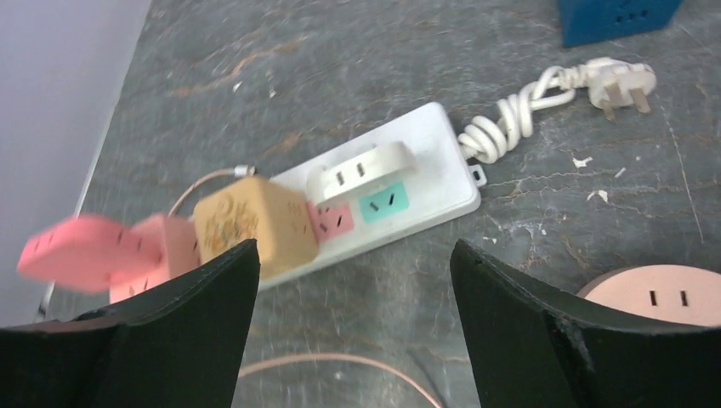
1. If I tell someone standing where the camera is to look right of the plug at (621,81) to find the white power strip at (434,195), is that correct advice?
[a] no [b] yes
a
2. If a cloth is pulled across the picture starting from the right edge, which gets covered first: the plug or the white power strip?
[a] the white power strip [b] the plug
b
